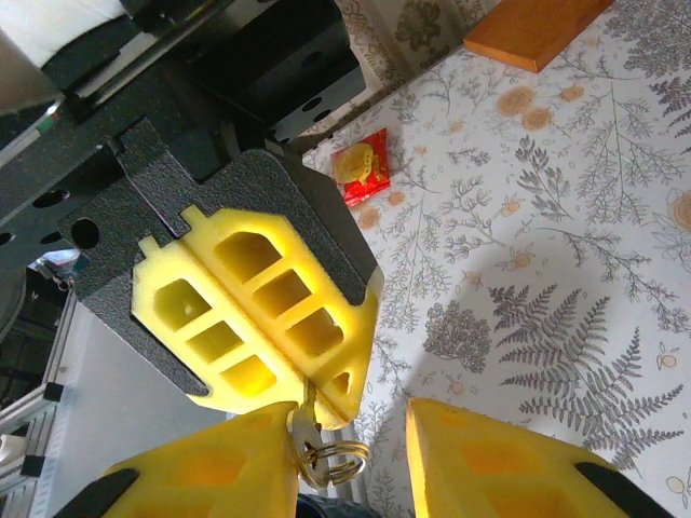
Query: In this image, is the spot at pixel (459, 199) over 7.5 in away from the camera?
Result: yes
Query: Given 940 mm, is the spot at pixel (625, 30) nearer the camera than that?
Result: yes
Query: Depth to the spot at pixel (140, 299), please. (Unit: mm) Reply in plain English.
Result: The camera is separated from the spot at pixel (140, 299) by 87 mm.
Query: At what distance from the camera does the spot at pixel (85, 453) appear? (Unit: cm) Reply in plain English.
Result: From the lens, the spot at pixel (85, 453) is about 58.6 cm away.
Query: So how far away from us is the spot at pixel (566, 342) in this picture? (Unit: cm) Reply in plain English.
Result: In camera coordinates, the spot at pixel (566, 342) has a depth of 31.2 cm.
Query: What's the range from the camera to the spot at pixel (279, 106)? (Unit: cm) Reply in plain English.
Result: In this image, the depth of the spot at pixel (279, 106) is roughly 11.3 cm.
